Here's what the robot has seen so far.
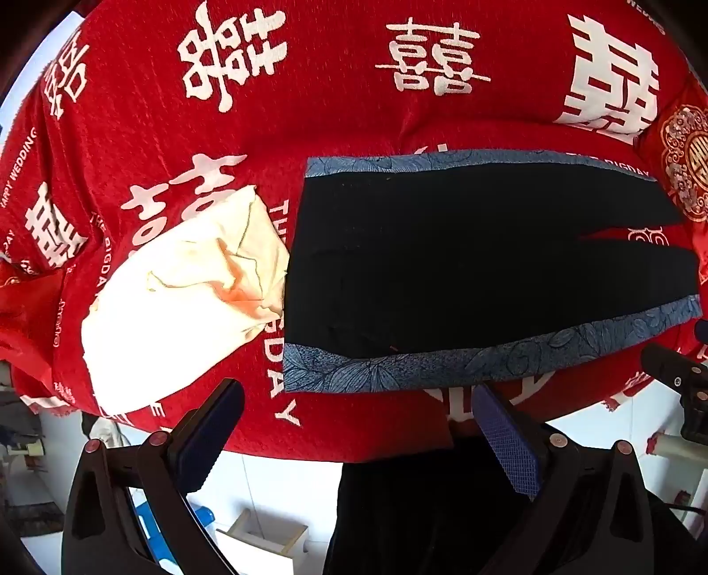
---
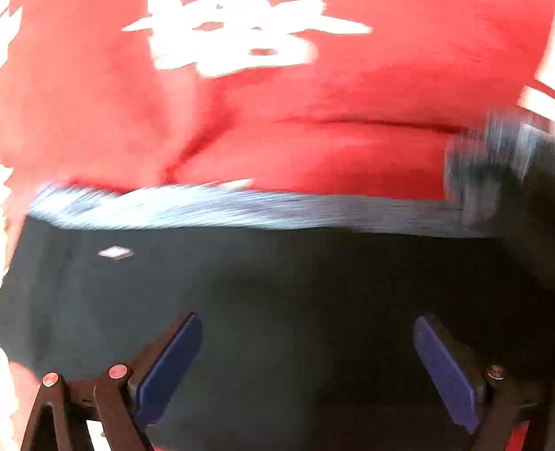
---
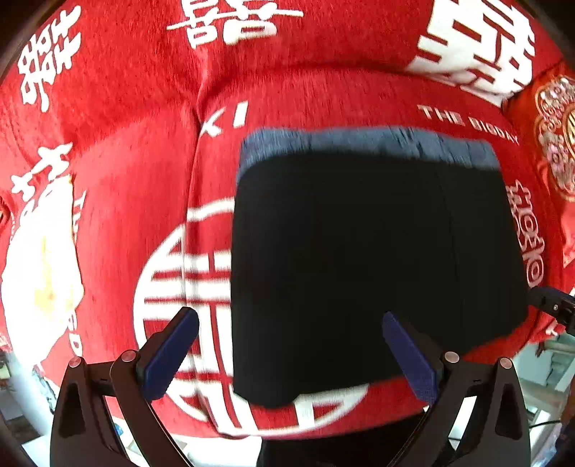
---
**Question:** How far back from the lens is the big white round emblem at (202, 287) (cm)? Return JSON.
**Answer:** {"answer_cm": 22.2}

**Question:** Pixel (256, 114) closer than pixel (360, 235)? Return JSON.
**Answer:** {"answer": false}

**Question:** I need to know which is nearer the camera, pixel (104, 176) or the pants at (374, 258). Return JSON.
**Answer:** {"answer": "pants at (374, 258)"}

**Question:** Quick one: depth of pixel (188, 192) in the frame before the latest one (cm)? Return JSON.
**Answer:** {"answer_cm": 19.9}

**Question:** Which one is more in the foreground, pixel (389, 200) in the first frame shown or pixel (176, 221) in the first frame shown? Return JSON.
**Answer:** {"answer": "pixel (389, 200) in the first frame shown"}

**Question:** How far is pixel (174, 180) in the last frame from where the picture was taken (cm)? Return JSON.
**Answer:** {"answer_cm": 25.1}

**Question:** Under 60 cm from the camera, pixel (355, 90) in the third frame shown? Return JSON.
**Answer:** {"answer": true}

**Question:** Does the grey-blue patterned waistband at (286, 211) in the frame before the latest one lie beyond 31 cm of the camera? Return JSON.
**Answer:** {"answer": false}

